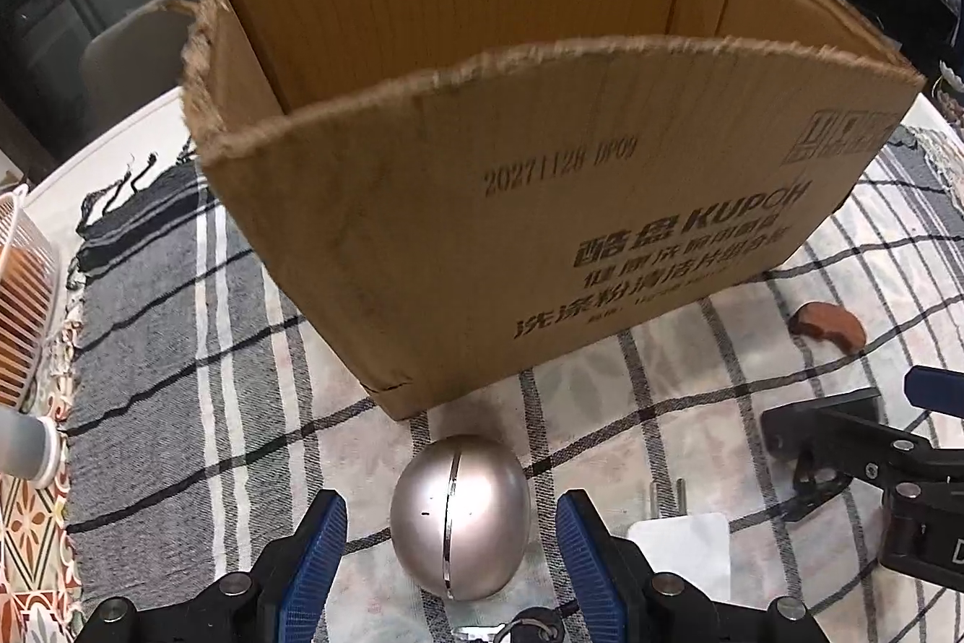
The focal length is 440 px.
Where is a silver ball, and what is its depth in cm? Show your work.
Location: (461, 506)
Opposite edges: (390, 518), (529, 518)
Apparent size = 529 - 390 = 139 px
Physical size ≈ 5.0 cm
Distance from the camera = focal length × physical size / apparent size = 440 × 5.0 / 139 = 15.8 cm
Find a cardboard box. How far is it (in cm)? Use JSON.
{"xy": [489, 138], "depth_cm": 6.2}
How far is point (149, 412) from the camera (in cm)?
20.5
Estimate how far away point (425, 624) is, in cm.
16.1
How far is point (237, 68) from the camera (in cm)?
8.9
